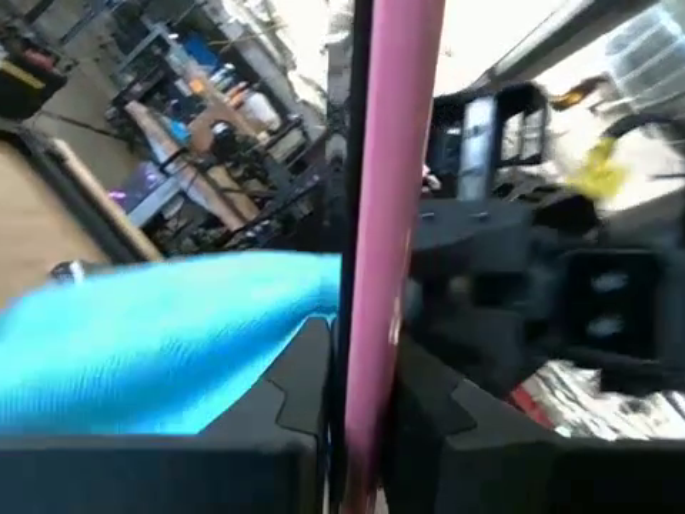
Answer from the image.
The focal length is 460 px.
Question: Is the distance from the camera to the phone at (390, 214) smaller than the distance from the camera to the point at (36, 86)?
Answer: yes

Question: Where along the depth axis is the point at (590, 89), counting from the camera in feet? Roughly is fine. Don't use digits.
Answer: ten feet

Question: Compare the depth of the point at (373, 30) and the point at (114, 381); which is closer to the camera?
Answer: the point at (373, 30)

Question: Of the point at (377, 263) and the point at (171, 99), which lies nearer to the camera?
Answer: the point at (377, 263)

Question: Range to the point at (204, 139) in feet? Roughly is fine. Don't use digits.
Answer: eight feet

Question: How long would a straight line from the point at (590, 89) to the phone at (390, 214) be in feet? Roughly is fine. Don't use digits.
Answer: eleven feet

